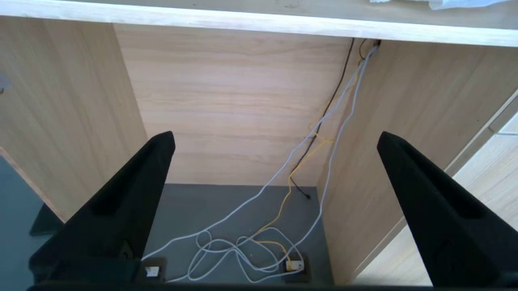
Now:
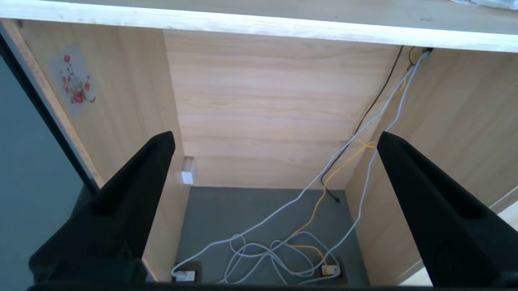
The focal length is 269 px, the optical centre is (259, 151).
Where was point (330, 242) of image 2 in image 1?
[295, 237]
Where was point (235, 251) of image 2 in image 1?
[201, 247]
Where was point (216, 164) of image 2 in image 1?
[184, 160]
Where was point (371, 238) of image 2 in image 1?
[334, 233]
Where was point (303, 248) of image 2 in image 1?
[268, 244]
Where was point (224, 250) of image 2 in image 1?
[189, 246]
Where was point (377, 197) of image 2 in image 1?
[339, 193]
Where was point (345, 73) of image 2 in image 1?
[300, 69]
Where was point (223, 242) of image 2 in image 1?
[187, 238]
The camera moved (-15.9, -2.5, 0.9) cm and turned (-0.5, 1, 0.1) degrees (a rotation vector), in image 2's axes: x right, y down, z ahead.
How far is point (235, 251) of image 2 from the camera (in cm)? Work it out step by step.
Match in image 1: (201, 247)
Lens distortion: small
Without the rotation = (201, 247) rotated by (0.5, -1, -0.1) degrees = (196, 245)
Parallax in x = 196 - 235 = -39 px
Pixels from centre = 196 - 259 = -63 px
Depth = (focal length * move right - pixels from centre * move ahead) / parallax = (269 * (-15.9) - (-63) * 0.9) / (-39) = (-4277.1 - (-56.7)) / (-39) = -4220.4 / (-39) = 108.2 cm
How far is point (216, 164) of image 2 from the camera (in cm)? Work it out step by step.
Match in image 1: (184, 160)
Lens distortion: small
Without the rotation = (184, 160) rotated by (0.5, -1, -0.1) degrees = (179, 158)
Parallax in x = 179 - 216 = -37 px
Pixels from centre = 179 - 259 = -80 px
Depth = (focal length * move right - pixels from centre * move ahead) / parallax = (269 * (-15.9) - (-80) * 0.9) / (-37) = (-4277.1 - (-72)) / (-37) = -4205.1 / (-37) = 113.7 cm
